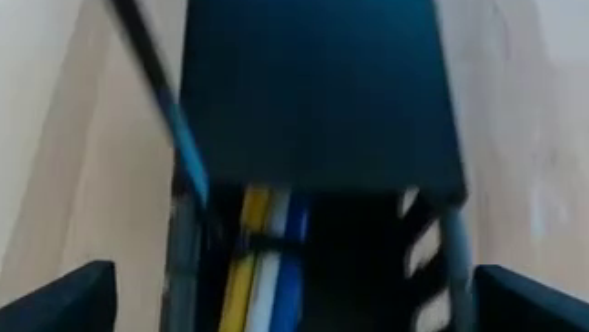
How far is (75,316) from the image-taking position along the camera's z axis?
0.074 m

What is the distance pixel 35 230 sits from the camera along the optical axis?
14.3 centimetres

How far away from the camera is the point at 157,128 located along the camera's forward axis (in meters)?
0.162

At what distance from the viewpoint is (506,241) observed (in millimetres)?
160

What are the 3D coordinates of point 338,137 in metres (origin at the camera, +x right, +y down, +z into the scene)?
(0.008, -0.005, 0.109)

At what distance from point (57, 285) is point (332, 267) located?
7.8cm

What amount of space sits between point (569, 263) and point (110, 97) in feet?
0.434

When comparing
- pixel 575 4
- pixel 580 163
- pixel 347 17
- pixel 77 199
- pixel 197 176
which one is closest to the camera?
pixel 197 176

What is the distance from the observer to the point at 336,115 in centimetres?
11.1

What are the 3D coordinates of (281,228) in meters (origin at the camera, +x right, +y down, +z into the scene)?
(-0.003, 0.012, 0.115)

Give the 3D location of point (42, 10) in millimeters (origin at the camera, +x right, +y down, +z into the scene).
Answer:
(-78, -48, 178)

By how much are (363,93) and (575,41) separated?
119 mm

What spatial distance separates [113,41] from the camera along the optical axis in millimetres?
176

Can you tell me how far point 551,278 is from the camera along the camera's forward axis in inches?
6.17

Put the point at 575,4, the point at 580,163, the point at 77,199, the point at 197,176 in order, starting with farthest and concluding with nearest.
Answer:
the point at 575,4 → the point at 580,163 → the point at 77,199 → the point at 197,176

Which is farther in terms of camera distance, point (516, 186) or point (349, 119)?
point (516, 186)

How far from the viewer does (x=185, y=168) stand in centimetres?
10.3

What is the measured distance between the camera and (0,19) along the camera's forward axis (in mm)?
175

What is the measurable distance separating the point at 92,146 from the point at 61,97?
0.064 ft

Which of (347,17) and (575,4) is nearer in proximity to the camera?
(347,17)

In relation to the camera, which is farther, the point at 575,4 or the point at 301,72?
the point at 575,4

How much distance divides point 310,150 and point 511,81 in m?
0.106

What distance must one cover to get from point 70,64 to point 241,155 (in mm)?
91
